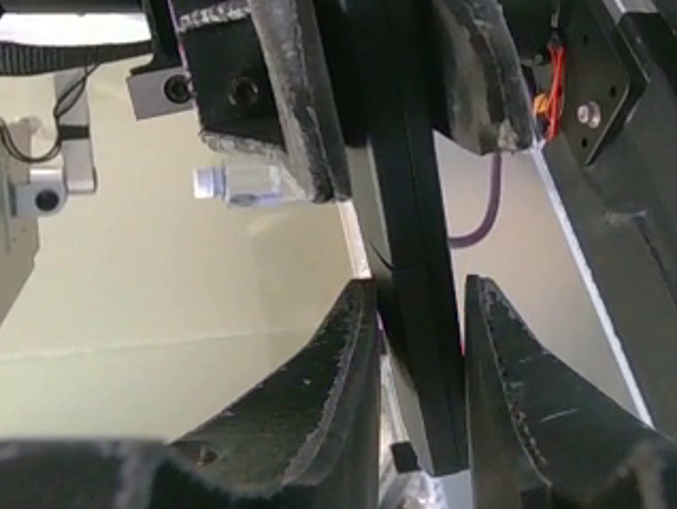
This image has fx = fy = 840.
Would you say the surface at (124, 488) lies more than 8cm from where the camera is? nope
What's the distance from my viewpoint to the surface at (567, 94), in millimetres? 454
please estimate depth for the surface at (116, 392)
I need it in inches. 62.4
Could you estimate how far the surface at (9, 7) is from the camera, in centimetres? 25.2
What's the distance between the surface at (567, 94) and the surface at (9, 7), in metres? 0.303
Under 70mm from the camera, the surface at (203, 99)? nope
